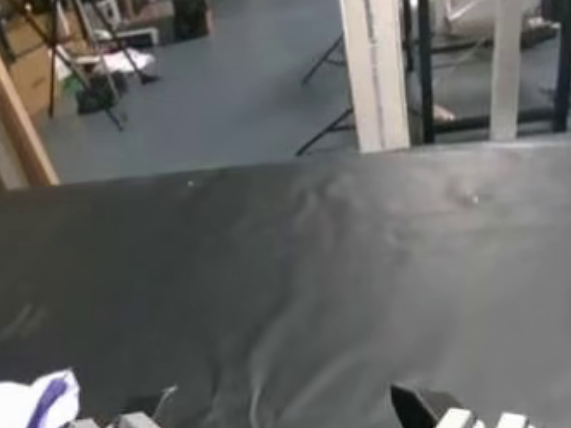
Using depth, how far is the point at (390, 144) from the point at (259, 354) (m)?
1.02 m
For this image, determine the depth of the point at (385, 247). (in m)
0.45 m
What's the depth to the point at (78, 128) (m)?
3.51 m
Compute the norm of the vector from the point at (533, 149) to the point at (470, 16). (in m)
3.11 m
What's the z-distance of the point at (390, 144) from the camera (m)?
1.32 m
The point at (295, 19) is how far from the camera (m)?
4.88 m
